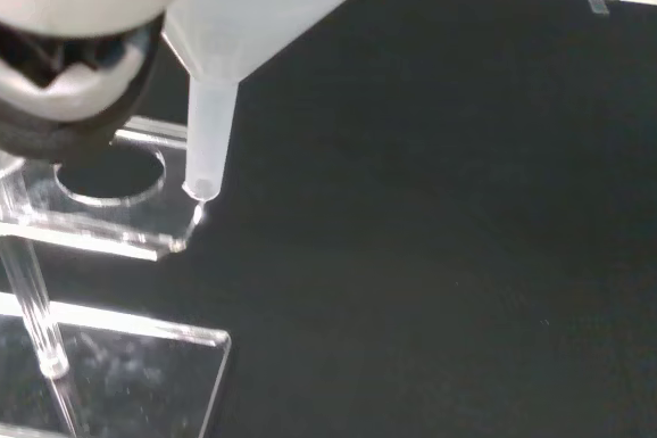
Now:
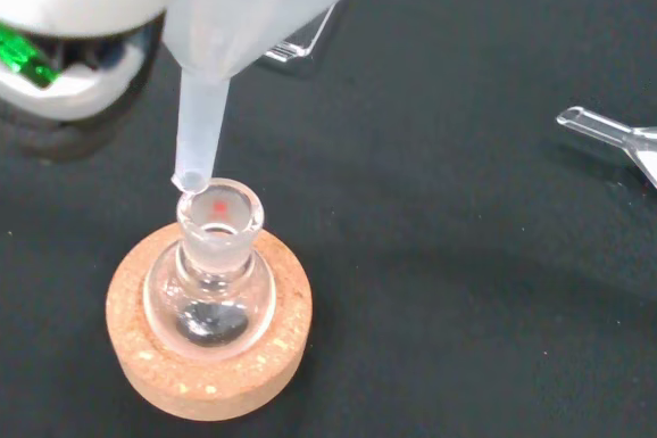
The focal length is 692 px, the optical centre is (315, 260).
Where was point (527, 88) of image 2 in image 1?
out of view
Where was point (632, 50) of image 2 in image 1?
[482, 385]
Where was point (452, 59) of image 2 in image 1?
[326, 434]
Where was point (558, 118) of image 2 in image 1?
out of view
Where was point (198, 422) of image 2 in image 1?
out of view
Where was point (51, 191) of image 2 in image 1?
out of view
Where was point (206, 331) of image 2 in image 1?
out of view
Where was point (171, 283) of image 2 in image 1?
out of view
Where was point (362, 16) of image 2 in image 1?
[237, 404]
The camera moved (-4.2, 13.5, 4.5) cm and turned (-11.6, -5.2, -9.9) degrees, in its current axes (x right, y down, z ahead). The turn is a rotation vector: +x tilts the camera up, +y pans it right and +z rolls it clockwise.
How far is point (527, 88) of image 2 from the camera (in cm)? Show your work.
Same point in image 1: out of view, so can't triangulate
Depth ≈ 38.5 cm
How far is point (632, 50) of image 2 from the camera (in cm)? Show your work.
Same point in image 1: (482, 385)
Lens distortion: small
With the camera's turn undone = (482, 385) rotated by (11.6, 5.2, 9.9) degrees = (534, 278)
Shift in y = 278 - 50 = 228 px
Pixels from centre = 278 - 260 = 18 px
Depth = (focal length × move down - pixels from centre × move ahead) / shift = (692 × 13.5 - 18 × 4.5) / 228 = (9342 - 81) / 228 = 9261 / 228 = 40.6 cm
